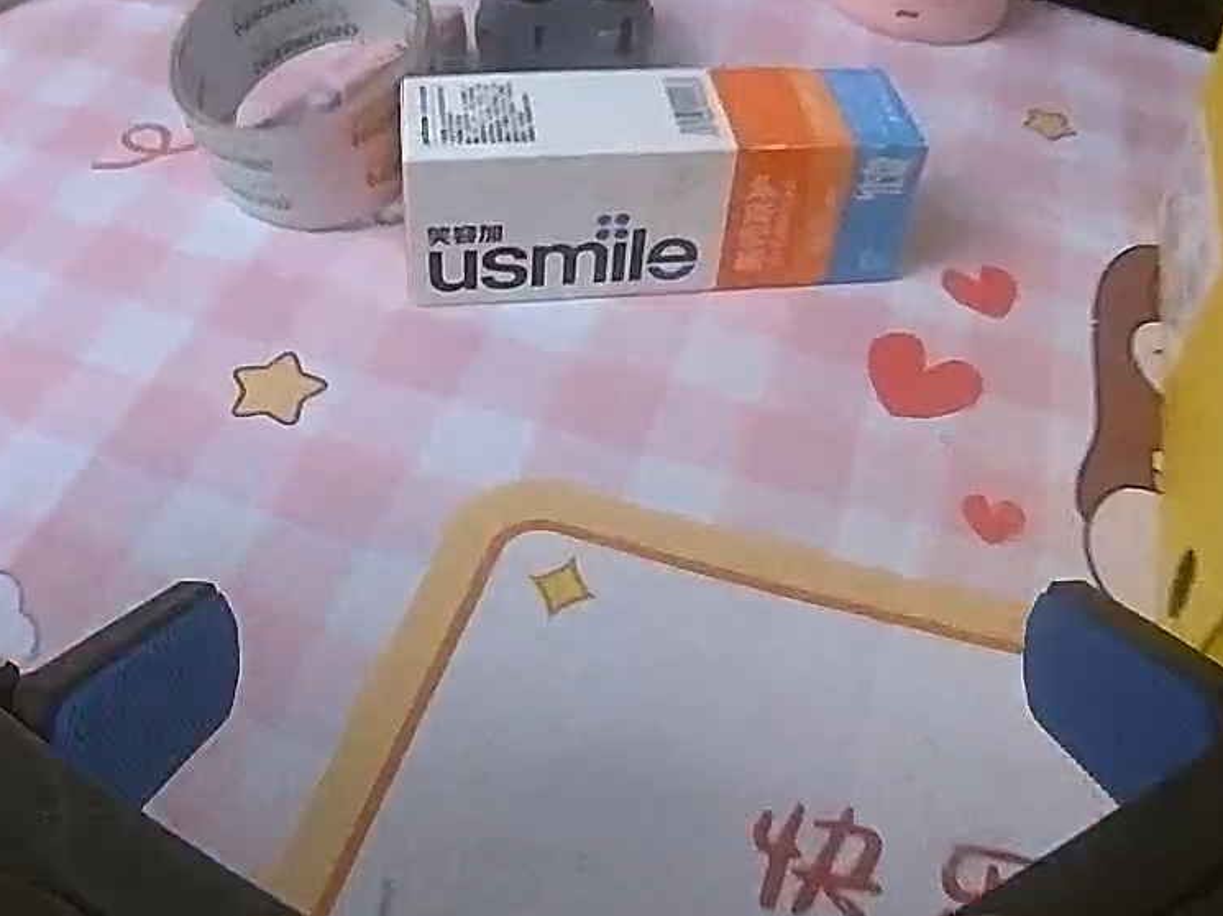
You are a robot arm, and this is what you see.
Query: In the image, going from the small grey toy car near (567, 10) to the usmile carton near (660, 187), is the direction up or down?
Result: down
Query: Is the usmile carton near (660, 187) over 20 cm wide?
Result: No
